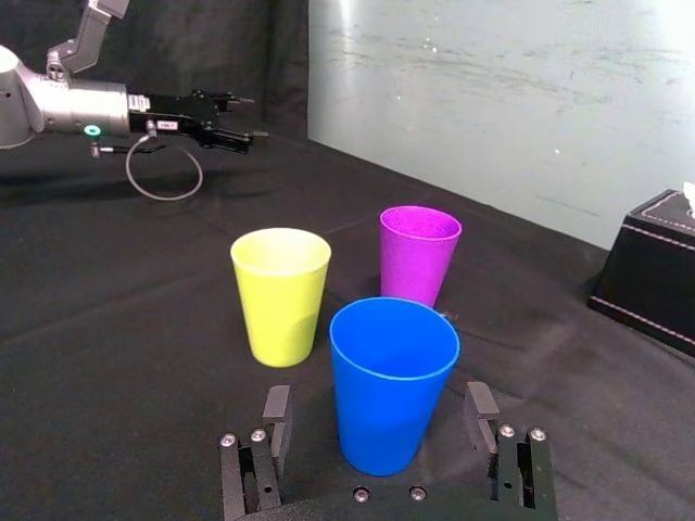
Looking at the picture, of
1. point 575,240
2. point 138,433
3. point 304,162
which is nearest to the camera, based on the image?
point 138,433

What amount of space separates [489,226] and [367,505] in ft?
1.568

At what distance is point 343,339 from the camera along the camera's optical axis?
0.229 metres

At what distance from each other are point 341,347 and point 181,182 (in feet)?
1.508

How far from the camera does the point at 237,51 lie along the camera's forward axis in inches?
35.72

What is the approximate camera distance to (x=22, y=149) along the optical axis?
65.7 cm

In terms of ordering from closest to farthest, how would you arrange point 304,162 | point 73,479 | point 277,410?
point 277,410
point 73,479
point 304,162

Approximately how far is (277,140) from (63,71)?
1.477 ft

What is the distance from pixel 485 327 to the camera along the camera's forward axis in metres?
0.357

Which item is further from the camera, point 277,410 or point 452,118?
point 452,118

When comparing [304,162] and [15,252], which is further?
[304,162]

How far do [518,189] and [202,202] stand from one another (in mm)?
607

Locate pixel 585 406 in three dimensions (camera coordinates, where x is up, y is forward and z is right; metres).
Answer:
(-0.094, 0.288, 0.159)

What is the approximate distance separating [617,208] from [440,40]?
0.489 metres

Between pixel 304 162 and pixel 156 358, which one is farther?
pixel 304 162

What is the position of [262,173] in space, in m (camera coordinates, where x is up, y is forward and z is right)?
(0.145, 0.656, -0.137)

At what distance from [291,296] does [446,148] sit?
782 millimetres

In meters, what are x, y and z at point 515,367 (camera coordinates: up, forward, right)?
(-0.074, 0.316, 0.121)

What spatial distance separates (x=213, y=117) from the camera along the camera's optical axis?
0.489 m

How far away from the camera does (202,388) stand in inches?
10.84

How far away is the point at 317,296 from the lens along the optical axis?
27.8cm

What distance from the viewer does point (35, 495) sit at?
20.7 cm

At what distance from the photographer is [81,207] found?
1.624 feet
